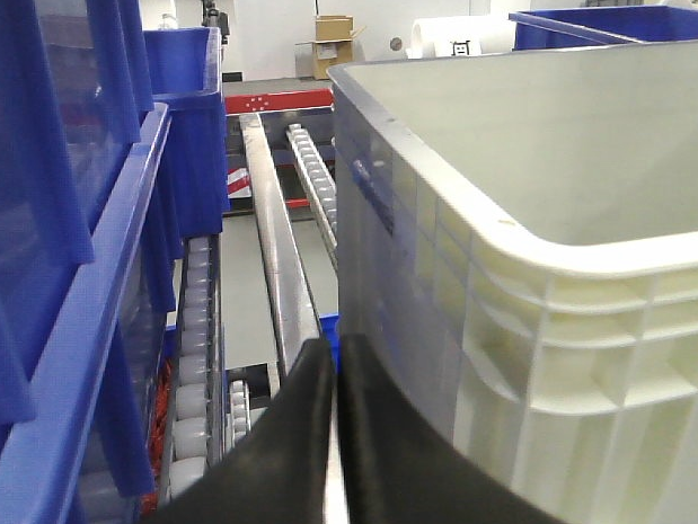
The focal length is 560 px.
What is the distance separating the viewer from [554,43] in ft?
3.120

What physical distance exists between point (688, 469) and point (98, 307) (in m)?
0.222

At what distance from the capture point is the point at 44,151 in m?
0.221

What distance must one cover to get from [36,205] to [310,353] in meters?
0.170

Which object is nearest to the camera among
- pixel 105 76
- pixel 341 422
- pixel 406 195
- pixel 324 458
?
pixel 324 458

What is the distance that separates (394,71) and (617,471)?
0.947 ft

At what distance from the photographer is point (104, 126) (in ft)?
1.152

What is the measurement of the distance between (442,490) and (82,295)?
0.200 meters

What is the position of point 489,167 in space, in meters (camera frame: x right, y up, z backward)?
(0.110, 0.074, -0.435)

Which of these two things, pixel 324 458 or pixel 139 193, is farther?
pixel 139 193

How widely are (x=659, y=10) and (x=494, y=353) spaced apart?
1162mm

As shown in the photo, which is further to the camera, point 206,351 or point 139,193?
point 206,351

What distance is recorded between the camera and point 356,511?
0.081 m

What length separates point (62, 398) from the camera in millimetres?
177

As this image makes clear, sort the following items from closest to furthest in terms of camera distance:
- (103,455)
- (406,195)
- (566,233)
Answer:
(406,195) → (103,455) → (566,233)

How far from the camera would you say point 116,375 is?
10.86 inches

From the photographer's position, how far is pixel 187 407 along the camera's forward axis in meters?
0.423

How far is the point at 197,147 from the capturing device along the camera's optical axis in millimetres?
594

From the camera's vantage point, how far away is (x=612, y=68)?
1.381 ft

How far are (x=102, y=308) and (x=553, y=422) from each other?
0.551ft

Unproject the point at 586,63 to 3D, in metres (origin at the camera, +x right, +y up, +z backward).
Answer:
(0.177, 0.148, -0.415)

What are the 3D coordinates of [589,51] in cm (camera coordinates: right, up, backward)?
(17.7, 15.6, -41.2)

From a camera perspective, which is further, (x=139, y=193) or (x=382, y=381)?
(x=139, y=193)
